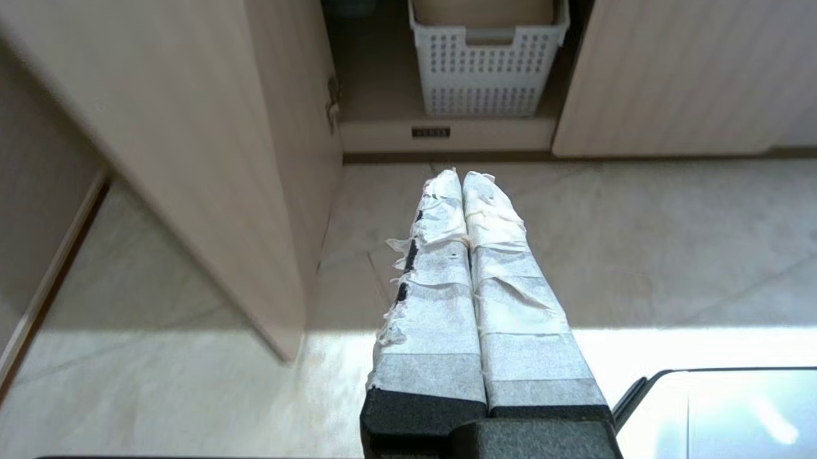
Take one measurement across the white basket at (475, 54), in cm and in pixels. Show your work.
Physical size ≈ 24.3 cm
Edge pixels: (419, 62), (562, 42)
Size in pixels = √((562 − 419)² + (62 − 42)²) = 144 px
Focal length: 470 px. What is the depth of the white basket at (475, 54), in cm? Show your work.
Distance = focal length × physical size / size in pixels = 470 × 24.3 / 144 = 79.3 cm
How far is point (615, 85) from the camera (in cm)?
76.2
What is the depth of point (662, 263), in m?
0.823
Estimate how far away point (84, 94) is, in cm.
30.0
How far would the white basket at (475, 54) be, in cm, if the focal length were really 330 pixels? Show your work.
Distance = focal length × physical size / size in pixels = 330 × 24.3 / 144 = 55.7 cm
